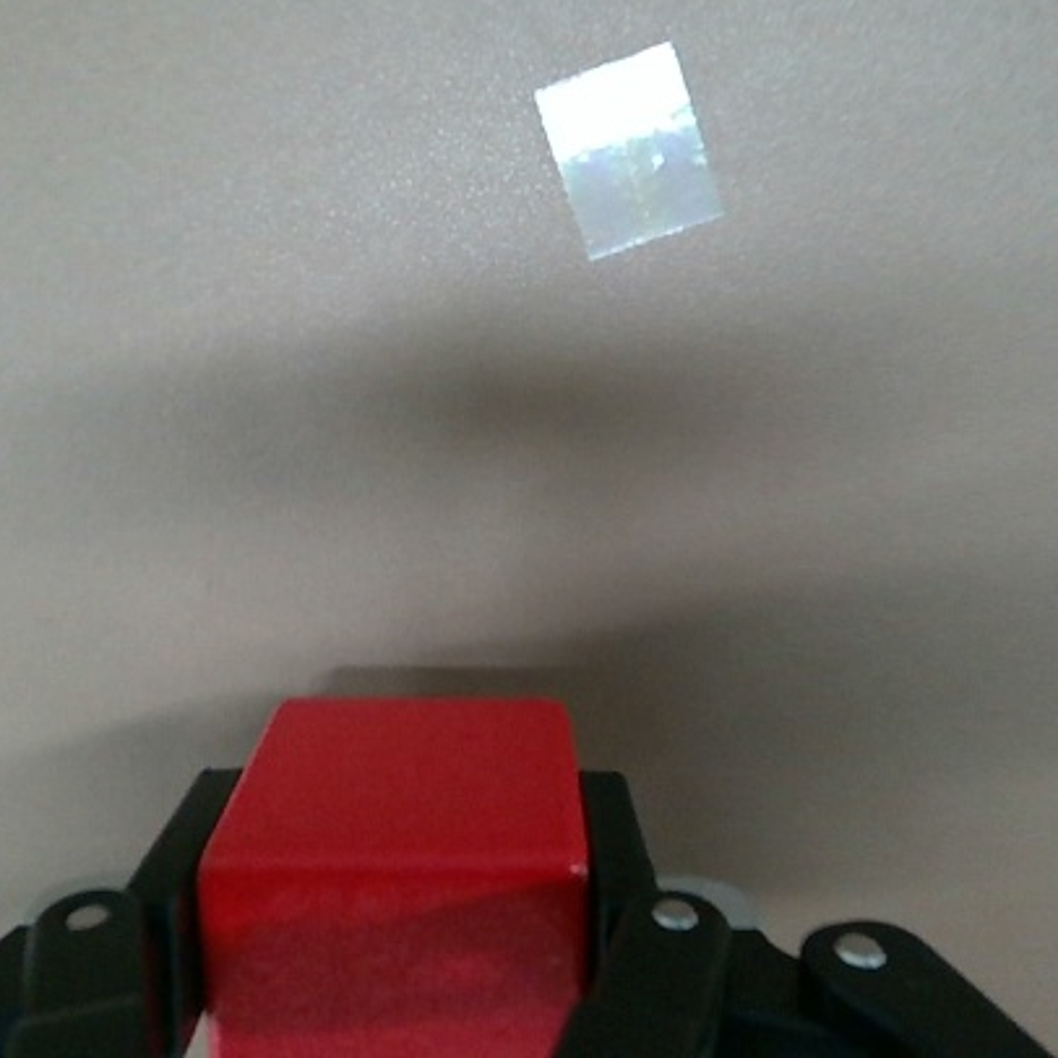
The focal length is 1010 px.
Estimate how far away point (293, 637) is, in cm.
18.7
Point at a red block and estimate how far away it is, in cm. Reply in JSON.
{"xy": [392, 876], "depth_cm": 12.4}
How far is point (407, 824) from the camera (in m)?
0.132
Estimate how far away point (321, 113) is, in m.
0.170
